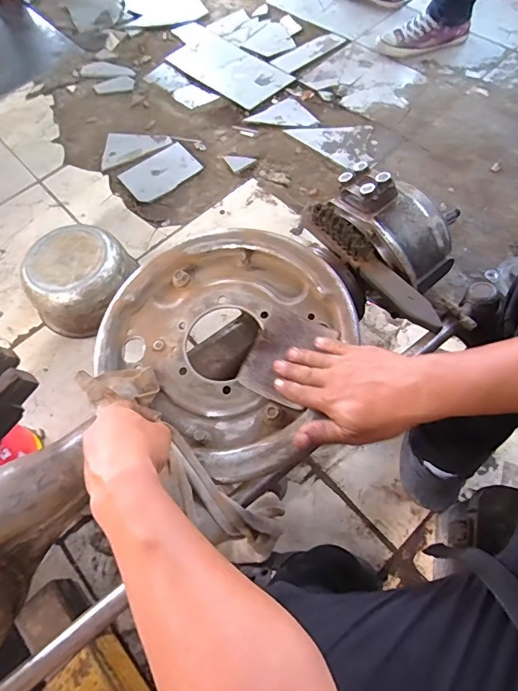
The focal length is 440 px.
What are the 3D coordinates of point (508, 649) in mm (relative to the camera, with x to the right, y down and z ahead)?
(185, 224, 329)

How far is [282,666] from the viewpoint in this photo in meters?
0.259

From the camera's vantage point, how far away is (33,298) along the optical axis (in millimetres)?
882

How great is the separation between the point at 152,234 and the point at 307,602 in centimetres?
88.1

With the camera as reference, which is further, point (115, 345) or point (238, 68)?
point (238, 68)

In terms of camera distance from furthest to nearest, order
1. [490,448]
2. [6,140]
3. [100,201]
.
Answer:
[6,140], [100,201], [490,448]

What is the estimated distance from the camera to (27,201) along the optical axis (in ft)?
3.694

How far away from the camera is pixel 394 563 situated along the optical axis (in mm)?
711

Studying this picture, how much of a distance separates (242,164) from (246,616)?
1.049m

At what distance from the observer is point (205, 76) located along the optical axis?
4.250 feet

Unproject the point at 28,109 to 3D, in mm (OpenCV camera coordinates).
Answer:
(-664, -682, 1284)

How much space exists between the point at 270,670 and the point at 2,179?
1283 mm

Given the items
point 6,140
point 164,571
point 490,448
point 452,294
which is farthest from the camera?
point 6,140

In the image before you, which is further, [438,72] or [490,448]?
[438,72]

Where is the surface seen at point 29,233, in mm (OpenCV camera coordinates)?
(-549, -269, 1078)

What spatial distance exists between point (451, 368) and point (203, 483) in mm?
261

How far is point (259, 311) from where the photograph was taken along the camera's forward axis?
52.5 centimetres

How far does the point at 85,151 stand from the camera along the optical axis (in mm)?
1200

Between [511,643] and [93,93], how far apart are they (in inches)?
59.62

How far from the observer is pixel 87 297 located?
87.1 cm

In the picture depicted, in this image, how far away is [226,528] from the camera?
17.49 inches

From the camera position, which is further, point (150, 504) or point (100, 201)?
point (100, 201)

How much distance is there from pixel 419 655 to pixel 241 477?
20.6 centimetres
